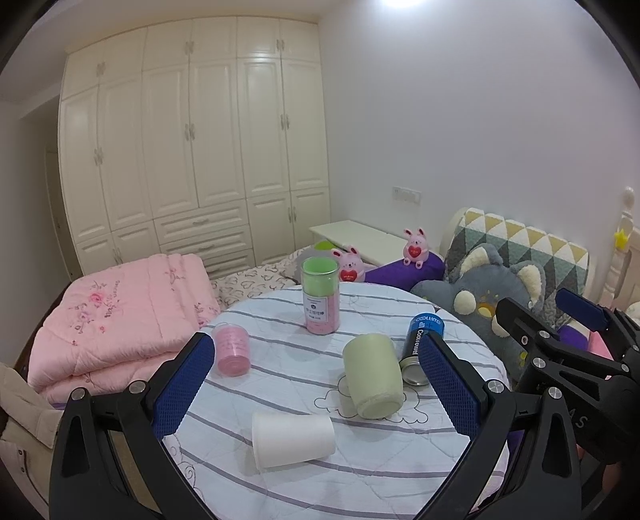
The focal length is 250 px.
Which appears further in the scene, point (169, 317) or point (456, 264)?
point (456, 264)

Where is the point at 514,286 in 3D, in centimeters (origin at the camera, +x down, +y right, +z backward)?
(8.0, 68.7, -63.9)

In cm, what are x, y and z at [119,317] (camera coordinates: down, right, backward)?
(21.6, -76.8, -72.9)

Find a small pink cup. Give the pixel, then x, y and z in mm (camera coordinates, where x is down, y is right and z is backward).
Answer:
(231, 350), at (133, -127, -342)

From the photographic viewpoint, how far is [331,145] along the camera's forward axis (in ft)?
6.591

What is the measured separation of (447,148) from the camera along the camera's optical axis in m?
1.074

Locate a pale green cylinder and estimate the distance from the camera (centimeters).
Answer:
[374, 376], 27.3 centimeters

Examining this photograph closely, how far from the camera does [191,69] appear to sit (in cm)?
129.4

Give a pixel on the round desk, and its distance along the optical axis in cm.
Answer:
[359,472], 19.9 cm

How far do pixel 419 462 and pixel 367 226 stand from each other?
1783 millimetres

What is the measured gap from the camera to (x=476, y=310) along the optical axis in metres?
0.729

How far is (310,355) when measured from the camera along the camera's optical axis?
0.393m

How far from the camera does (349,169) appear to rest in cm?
189.2

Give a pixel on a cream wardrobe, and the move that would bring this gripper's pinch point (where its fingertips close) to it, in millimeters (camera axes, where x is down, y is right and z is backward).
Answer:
(191,140), offset (-969, -938, -1416)

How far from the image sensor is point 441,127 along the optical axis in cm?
105.7

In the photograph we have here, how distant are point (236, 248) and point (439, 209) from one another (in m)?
1.584

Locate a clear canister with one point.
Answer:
[321, 295]

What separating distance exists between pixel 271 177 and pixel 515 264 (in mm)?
1840

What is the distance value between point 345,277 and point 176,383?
76.6cm

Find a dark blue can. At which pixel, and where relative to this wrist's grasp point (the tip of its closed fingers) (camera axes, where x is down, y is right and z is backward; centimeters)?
(413,343), offset (8.2, 14.3, -19.5)

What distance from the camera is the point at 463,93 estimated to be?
0.851 meters

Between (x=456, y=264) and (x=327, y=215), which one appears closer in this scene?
(x=456, y=264)

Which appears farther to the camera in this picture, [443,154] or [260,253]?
[260,253]
